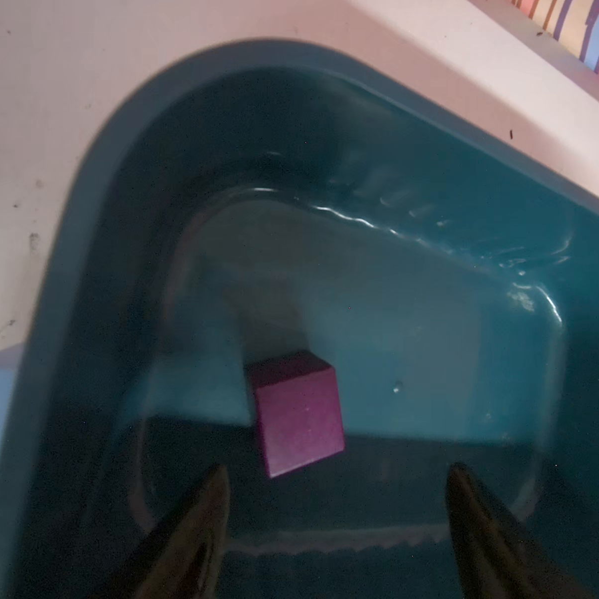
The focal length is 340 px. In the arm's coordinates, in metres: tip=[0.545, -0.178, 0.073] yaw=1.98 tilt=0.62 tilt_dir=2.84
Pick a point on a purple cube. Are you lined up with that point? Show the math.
Purple cube: pixel (292, 381)
Where the gripper would land if lowered vertically: (311, 453)
Error right in the picture ≈ -0.007 m
Error up in the picture ≈ 0.024 m
Picture right, in the arm's axes = (cos(yaw), sin(yaw)) = (cos(1.98), sin(1.98)) = (-0.398, 0.917)
Picture up, in the arm's axes = (-sin(yaw), cos(yaw)) = (-0.917, -0.398)
Move = error right × picture right + error up × picture up = -0.007 × (-0.398, 0.917) + 0.024 × (-0.917, -0.398) = (-0.019, -0.016) m
Target = tip + move = (0.545, -0.178) + (-0.019, -0.016) = (0.526, -0.194) m
Length of the move = √((-0.019)² + (-0.016)²) = 0.025 m
Lined up (within 0.02 m)? 0.025 ≥ 0.02, so no
